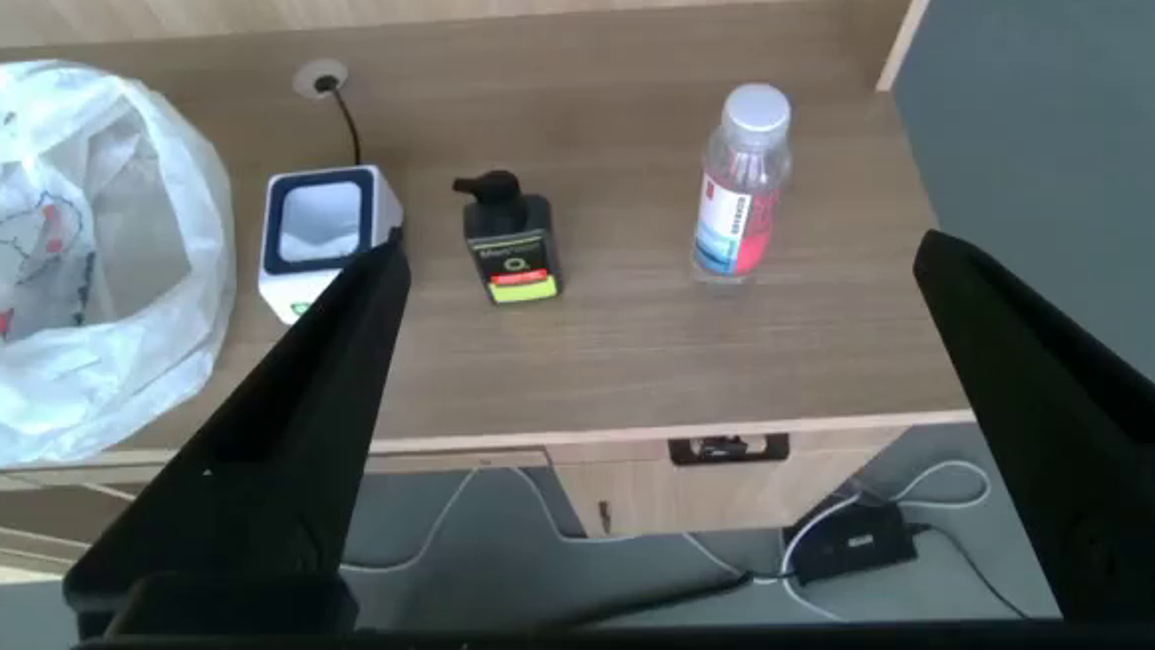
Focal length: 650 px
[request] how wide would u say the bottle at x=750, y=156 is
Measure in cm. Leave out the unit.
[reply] 5.4
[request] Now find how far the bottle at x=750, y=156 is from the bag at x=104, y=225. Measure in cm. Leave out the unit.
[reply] 57.1
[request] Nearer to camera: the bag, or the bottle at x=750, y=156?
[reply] bottle
